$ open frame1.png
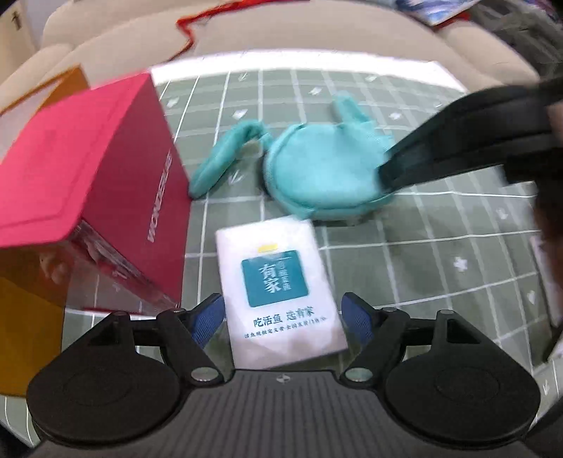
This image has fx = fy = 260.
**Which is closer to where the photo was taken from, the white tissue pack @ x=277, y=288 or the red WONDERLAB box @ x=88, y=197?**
The red WONDERLAB box.

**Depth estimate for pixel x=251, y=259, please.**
5.7 in.

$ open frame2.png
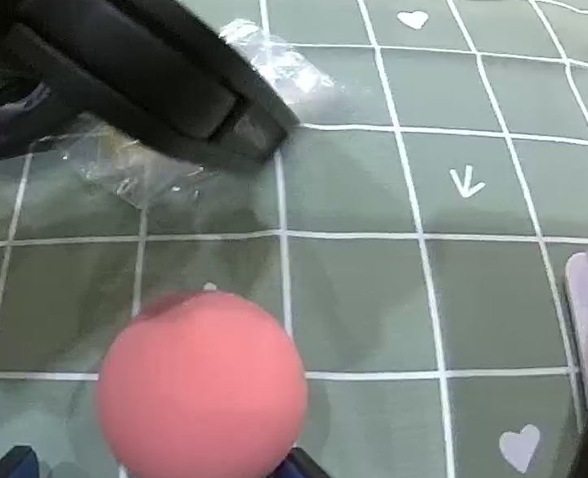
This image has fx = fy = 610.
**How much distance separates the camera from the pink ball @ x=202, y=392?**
4.9 in.

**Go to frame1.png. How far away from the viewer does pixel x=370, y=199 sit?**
6.7 in.

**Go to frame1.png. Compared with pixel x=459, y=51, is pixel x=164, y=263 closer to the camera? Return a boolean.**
True

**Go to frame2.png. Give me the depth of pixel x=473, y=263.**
7.8 in.

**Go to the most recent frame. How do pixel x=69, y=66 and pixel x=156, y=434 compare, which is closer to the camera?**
Pixel x=69, y=66.

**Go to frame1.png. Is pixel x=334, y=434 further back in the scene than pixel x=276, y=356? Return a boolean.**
False

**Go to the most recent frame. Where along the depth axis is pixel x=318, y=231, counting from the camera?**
7.9 in.

